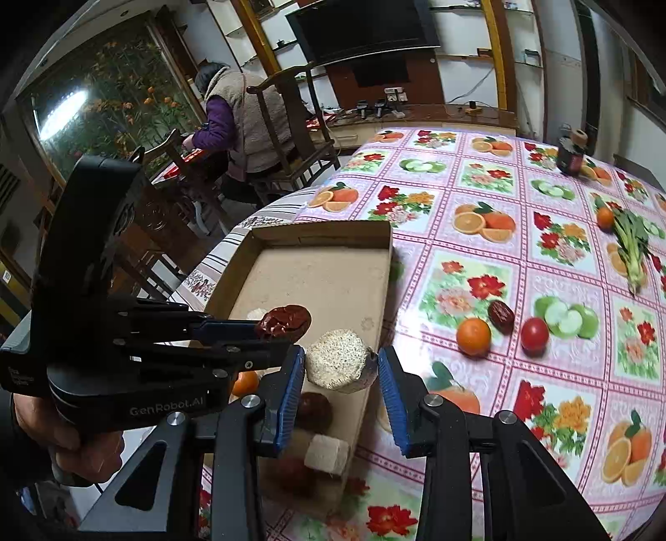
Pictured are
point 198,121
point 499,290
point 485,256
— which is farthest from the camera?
point 198,121

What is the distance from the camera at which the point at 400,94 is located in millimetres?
1826

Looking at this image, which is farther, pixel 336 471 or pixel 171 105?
pixel 171 105

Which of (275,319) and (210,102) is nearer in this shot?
(275,319)

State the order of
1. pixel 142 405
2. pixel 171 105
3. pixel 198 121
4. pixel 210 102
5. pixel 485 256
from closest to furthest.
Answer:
pixel 142 405
pixel 485 256
pixel 210 102
pixel 171 105
pixel 198 121

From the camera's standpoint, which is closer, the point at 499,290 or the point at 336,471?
the point at 336,471

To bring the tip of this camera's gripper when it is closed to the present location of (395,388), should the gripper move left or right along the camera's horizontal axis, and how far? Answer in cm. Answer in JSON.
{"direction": "right", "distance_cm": 2.0}

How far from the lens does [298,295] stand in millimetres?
307

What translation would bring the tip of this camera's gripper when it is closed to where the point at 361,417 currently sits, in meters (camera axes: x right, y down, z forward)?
(0.017, 0.072, 0.064)

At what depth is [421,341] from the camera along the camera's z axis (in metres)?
0.24

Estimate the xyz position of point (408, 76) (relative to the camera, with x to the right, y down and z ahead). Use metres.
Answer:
(0.618, -1.866, 1.655)

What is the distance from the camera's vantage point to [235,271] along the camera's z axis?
33.2cm

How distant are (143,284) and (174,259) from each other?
14.2 centimetres

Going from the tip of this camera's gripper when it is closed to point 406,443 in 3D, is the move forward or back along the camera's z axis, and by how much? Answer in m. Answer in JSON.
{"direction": "back", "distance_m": 0.063}

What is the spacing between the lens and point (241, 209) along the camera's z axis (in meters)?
1.73

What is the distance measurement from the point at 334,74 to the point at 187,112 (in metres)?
1.76

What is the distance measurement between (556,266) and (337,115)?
2535mm

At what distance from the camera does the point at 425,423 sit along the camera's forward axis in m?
0.07

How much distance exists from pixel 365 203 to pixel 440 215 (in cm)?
12.0

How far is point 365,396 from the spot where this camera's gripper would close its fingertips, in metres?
0.11

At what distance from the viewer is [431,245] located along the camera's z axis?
11.90 inches

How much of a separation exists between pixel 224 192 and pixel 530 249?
5.529 feet

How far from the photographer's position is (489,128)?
4.487 ft

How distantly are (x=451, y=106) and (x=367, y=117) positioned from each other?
2.496 ft

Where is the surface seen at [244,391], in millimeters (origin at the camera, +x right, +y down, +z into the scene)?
(-94, 103, 225)

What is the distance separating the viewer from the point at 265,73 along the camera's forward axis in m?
2.00

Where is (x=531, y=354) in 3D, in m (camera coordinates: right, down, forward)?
(0.183, 0.065, 0.187)
